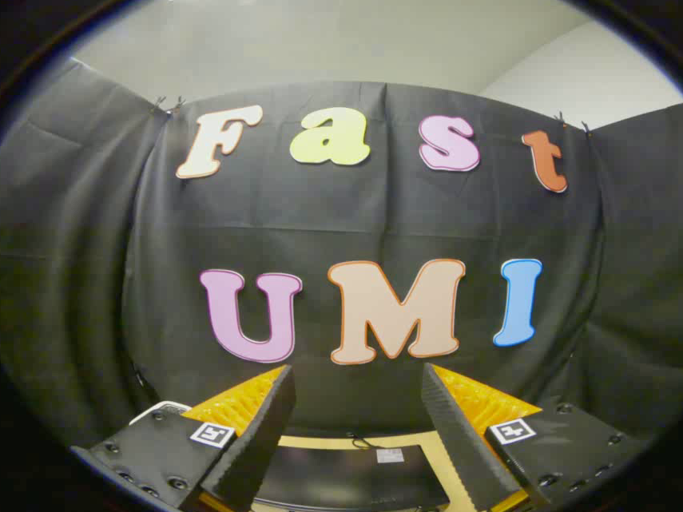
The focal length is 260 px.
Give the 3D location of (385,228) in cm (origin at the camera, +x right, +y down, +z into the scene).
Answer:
(11.1, -8.0, 65.8)

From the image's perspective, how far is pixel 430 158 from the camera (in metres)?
0.680

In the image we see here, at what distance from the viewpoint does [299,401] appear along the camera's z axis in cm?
63.3

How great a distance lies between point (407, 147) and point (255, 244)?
523 millimetres

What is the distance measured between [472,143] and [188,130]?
0.955 meters

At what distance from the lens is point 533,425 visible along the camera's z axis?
51 millimetres

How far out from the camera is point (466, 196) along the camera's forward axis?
672 mm

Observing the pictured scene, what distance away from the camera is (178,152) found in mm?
691

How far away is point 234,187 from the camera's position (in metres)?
0.674

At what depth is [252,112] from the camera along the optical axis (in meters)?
0.704

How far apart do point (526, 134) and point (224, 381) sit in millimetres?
1407

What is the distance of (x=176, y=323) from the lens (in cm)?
64.8

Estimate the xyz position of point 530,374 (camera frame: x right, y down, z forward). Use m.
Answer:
(0.643, 0.468, 0.641)

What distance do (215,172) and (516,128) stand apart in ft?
3.426
